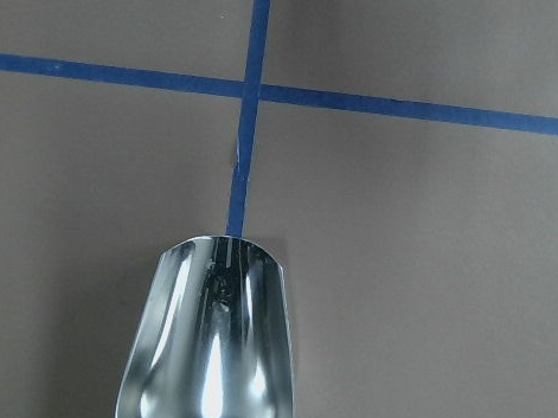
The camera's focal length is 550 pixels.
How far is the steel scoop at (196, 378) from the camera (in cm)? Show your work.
True span ≈ 9.6 cm
Edge pixels: (123, 378), (292, 378)
Apparent span = 292 - 123 = 169 px
Depth = focal length * true span / apparent span = 550 * 9.6 / 169 = 31.2 cm
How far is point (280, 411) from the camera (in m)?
0.317
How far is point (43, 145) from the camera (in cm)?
33.1
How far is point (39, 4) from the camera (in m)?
0.329
